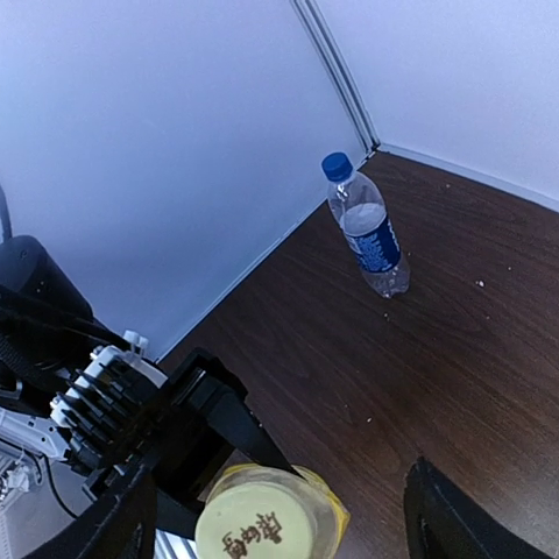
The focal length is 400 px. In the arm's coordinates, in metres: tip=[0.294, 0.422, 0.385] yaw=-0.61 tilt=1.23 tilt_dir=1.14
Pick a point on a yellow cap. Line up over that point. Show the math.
Yellow cap: at (254, 521)
Spot straight below the gripper: (329, 508)
Error right in the picture ≈ -0.022 m
Error up in the picture ≈ -0.005 m
Picture right, in the arm's axes = (cos(yaw), sin(yaw)) = (cos(-0.61), sin(-0.61)) = (0.820, -0.573)
Picture up, in the arm's axes = (-sin(yaw), cos(yaw)) = (0.573, 0.820)
Move = error right × picture right + error up × picture up = -0.022 × (0.820, -0.573) + (-0.005) × (0.573, 0.820) = (-0.021, 0.009) m
New position = tip + move = (0.294, 0.422) + (-0.021, 0.009) = (0.273, 0.431) m
Distance to move = √((-0.021)² + 0.009²) = 0.023 m
Lined up already (within 0.02 m)? 0.023 ≥ 0.02, so no
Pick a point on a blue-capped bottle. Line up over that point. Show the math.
Blue-capped bottle: at (355, 200)
Spot straight below the gripper: (329, 508)
Error right in the picture ≈ 0.013 m
Error up in the picture ≈ 0.330 m
Picture right, in the arm's axes = (cos(yaw), sin(yaw)) = (cos(-0.61), sin(-0.61)) = (0.820, -0.573)
Picture up, in the arm's axes = (-sin(yaw), cos(yaw)) = (0.573, 0.820)
Move = error right × picture right + error up × picture up = 0.013 × (0.820, -0.573) + 0.330 × (0.573, 0.820) = (0.200, 0.263) m
New position = tip + move = (0.294, 0.422) + (0.200, 0.263) = (0.494, 0.685) m
Distance to move = √(0.200² + 0.263²) = 0.330 m
Lined up already (within 0.02 m)? 0.330 ≥ 0.02, so no
